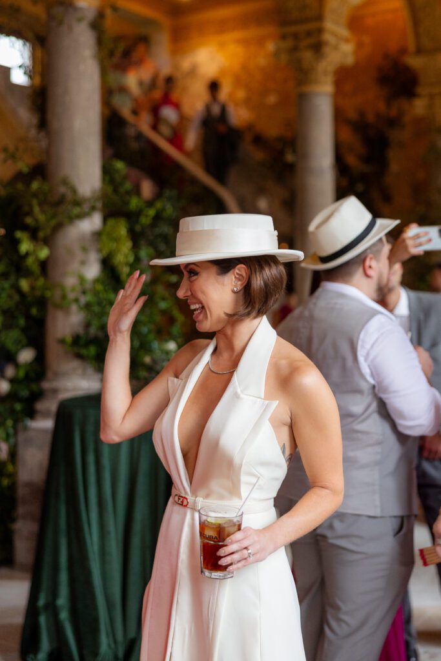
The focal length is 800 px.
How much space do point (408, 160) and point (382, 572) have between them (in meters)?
9.58

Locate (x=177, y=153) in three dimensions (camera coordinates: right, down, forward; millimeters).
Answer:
(-557, -2318, 10422)

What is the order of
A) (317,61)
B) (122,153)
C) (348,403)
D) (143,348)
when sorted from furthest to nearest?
(122,153) → (317,61) → (143,348) → (348,403)

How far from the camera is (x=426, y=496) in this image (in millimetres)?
3254

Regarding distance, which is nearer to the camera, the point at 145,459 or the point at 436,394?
the point at 436,394

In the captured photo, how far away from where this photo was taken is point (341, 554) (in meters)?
2.52

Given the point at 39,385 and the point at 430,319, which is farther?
the point at 39,385

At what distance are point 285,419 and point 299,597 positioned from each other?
1018mm

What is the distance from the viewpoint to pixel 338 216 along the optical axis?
9.01ft

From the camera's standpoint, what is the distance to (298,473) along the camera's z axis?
2.60m

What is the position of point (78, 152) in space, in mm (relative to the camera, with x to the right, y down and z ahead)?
(-918, -1149, 5148)

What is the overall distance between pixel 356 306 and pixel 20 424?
3151 millimetres

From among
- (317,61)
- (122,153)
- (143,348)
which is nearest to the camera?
(143,348)

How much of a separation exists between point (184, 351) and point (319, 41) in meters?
6.34

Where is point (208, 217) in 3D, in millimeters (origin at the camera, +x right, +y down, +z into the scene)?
(-27, -264, 1867)

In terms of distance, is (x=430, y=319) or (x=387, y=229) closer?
(x=387, y=229)

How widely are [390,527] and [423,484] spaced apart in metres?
0.76

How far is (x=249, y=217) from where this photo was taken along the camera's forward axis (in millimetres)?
1867

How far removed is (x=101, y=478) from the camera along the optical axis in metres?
3.62

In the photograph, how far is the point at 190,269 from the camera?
1896 millimetres

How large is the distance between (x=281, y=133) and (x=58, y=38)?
745cm

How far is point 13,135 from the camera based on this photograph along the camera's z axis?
886 cm

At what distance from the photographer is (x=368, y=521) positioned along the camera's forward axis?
2.53m
